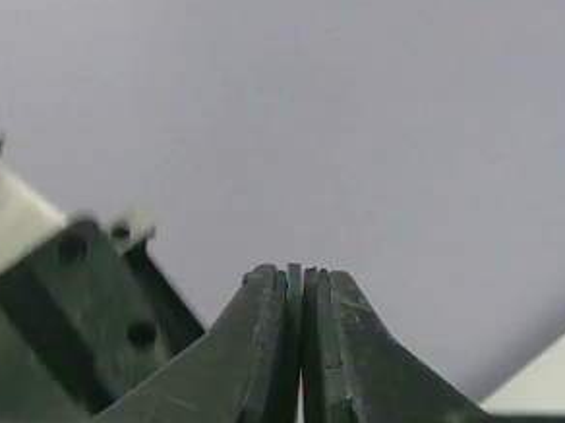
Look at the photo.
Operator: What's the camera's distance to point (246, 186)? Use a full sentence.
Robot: The camera is separated from point (246, 186) by 69.0 centimetres.
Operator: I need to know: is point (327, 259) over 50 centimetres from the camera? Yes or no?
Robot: yes
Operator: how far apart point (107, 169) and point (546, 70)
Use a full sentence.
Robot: The 3D distance between point (107, 169) and point (546, 70) comes to 37.8 centimetres.
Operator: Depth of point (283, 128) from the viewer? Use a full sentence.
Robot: Along the camera's viewing axis, point (283, 128) is 68.7 centimetres out.
